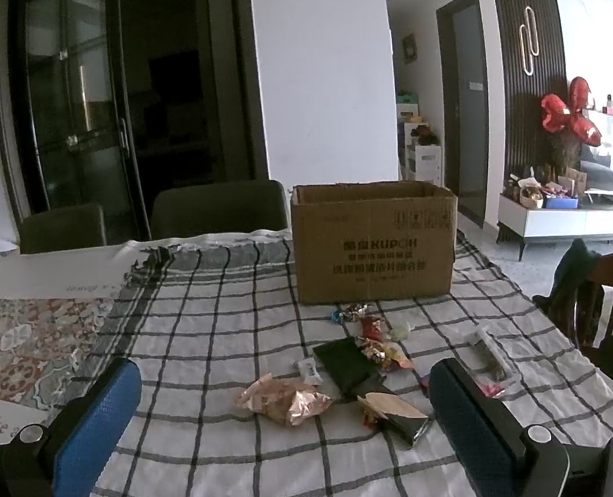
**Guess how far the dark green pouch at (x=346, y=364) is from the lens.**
Depth: 0.370m.

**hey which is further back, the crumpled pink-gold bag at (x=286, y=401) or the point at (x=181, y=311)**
the point at (x=181, y=311)

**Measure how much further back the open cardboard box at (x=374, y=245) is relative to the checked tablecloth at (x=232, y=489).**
Estimated 0.227m.

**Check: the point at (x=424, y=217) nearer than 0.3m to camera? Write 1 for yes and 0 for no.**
0

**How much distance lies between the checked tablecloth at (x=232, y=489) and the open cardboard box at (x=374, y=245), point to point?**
Around 0.340m, point to point.

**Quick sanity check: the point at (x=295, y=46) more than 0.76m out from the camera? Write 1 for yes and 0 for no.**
1

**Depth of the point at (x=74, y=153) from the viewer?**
It's 1.540m away.

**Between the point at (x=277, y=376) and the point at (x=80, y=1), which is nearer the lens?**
The closer one is the point at (x=277, y=376).

